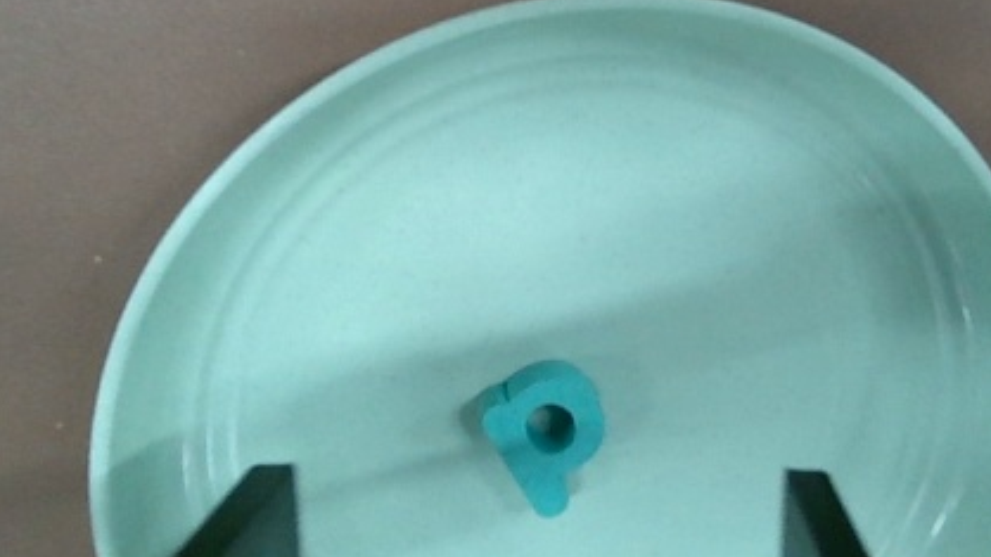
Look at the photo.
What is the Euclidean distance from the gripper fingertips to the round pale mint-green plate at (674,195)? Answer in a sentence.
From the end effector fingertips to the round pale mint-green plate it is 6.8 centimetres.

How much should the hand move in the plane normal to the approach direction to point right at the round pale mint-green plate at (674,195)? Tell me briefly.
Move 2.5 centimetres to the right and 4.9 centimetres up.

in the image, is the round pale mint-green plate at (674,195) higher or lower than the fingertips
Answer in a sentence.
The round pale mint-green plate at (674,195) is higher in the image.

